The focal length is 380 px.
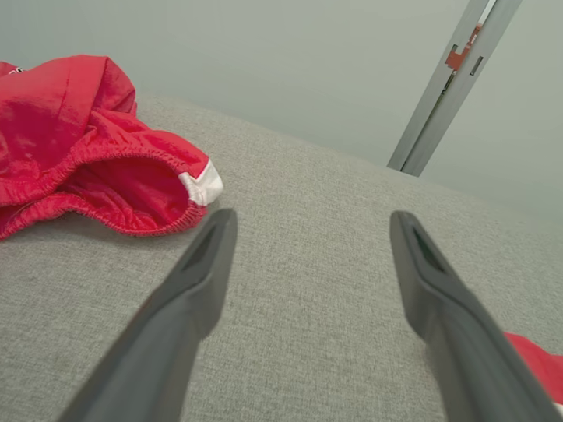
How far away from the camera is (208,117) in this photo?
0.432 meters

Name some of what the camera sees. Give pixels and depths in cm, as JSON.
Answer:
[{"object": "crumpled red-and-white garment", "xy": [5, 135], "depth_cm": 21.8}]

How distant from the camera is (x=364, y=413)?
198mm

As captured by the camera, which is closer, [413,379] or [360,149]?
[413,379]

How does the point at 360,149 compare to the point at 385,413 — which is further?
the point at 360,149

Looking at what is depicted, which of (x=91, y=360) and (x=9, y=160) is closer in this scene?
(x=91, y=360)

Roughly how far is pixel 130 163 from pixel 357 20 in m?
0.550

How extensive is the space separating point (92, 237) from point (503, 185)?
2.656 ft

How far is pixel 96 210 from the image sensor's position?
23.3cm

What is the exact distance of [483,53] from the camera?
0.652 meters

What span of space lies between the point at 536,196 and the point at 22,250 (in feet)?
2.974

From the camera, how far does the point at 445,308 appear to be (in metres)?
0.075

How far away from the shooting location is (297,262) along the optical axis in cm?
26.7

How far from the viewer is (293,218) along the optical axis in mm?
308

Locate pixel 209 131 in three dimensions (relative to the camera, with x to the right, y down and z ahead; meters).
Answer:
(-0.074, -0.084, 0.400)

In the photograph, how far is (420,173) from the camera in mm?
793

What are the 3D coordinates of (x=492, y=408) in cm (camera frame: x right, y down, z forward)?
(3.3, 3.1, 5.8)

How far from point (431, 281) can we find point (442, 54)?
2.301 ft
